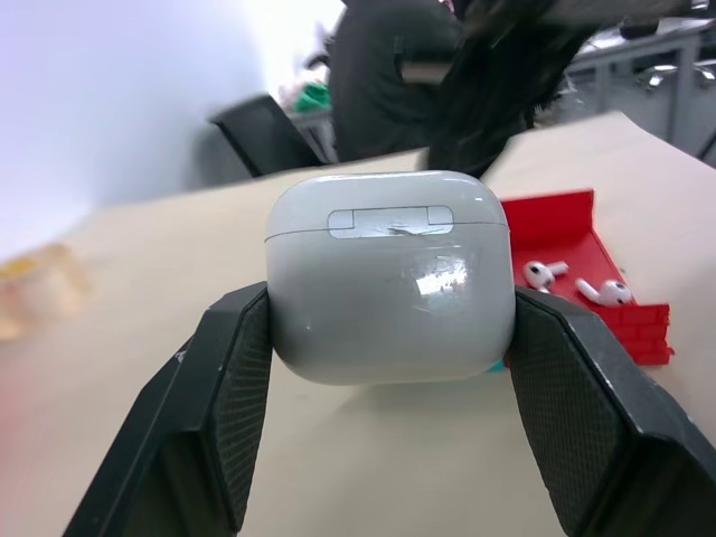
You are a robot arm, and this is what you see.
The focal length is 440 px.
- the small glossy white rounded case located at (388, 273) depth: 3.5 inches
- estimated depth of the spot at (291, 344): 3.6 inches
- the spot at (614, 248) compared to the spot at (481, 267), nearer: the spot at (481, 267)
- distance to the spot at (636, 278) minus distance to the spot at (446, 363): 7.3 inches
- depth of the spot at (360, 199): 3.6 inches
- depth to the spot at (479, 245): 3.5 inches
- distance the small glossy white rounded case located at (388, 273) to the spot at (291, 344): 1.0 inches
